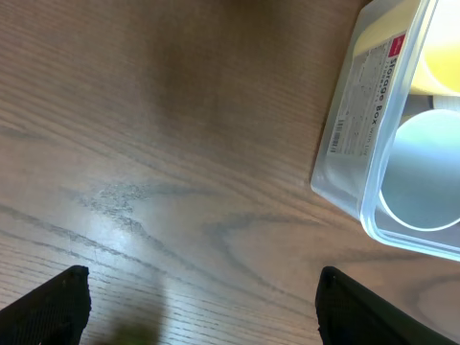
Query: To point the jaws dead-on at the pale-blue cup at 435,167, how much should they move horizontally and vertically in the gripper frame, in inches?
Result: right by 6.7 in; down by 0.8 in
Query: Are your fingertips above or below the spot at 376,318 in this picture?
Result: above
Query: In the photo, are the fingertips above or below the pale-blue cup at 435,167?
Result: below
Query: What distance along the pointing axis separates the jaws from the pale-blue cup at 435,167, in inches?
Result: 5.1 in
